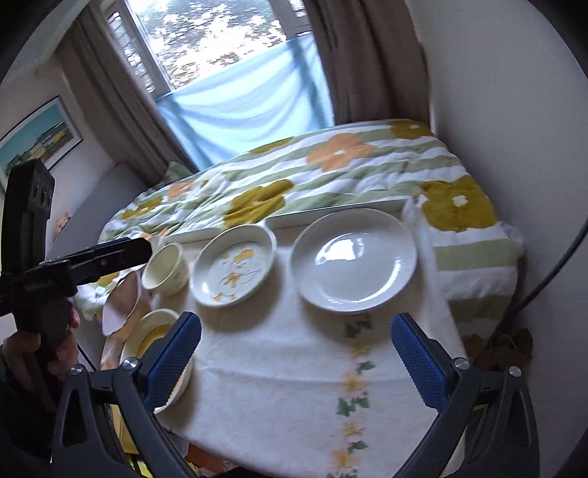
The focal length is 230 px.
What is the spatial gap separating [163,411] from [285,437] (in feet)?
0.707

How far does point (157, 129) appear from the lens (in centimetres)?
126.1

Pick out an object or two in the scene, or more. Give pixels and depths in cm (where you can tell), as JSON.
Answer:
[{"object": "curtained window", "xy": [219, 47]}, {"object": "plain white plate", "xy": [355, 259], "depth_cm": 34.2}]

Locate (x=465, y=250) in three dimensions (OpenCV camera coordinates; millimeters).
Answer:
(429, -1, 445)

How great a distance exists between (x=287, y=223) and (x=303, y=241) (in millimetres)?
72

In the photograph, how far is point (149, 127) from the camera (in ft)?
3.972

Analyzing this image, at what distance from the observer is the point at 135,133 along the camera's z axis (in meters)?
1.197

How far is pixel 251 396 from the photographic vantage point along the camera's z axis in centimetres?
25.1

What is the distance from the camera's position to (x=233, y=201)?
92.0cm

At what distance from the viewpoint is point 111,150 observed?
4.025 ft

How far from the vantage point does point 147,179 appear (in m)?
1.524

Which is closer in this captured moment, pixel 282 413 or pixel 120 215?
pixel 282 413

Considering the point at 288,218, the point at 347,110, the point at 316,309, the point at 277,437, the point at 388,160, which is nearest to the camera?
the point at 277,437

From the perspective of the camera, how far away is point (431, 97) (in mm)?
832

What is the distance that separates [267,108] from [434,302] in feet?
4.869

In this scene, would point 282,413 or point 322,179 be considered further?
point 322,179

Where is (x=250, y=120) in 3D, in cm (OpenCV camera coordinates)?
(-29.9, -88.9, 133.2)

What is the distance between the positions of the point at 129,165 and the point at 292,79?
140.5 centimetres
